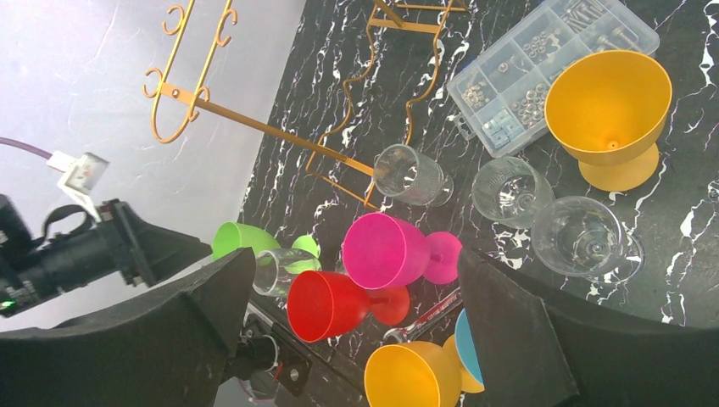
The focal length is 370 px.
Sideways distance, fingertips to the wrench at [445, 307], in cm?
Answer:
right: 12.2 centimetres
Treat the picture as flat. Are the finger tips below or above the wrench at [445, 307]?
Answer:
above
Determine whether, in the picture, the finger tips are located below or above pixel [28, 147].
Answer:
below
